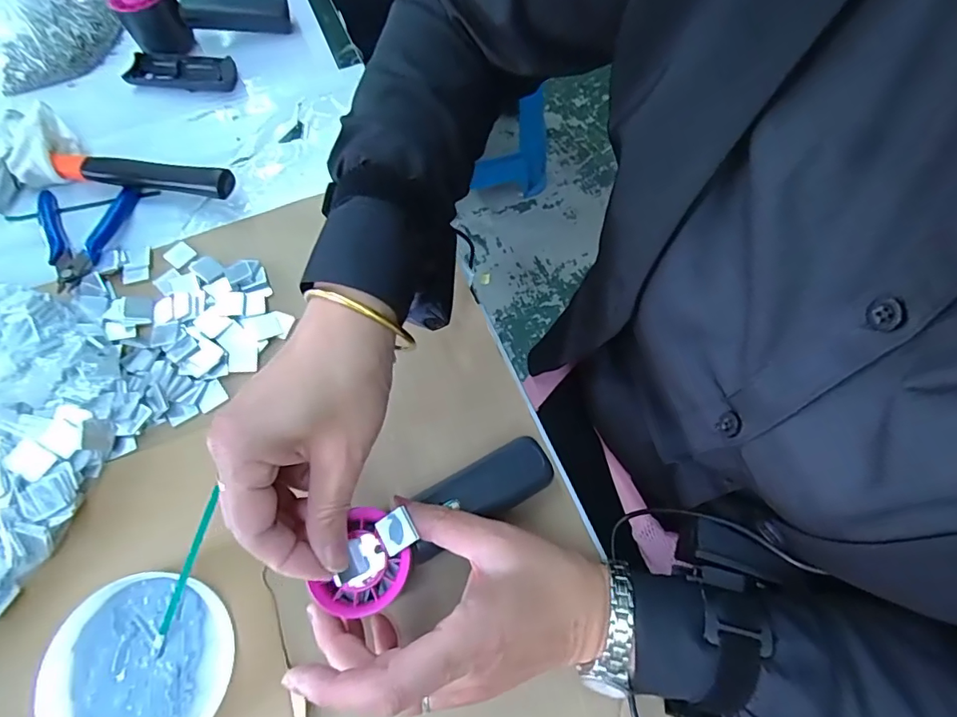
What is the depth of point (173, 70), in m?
0.489
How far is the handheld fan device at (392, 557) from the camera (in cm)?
30.0
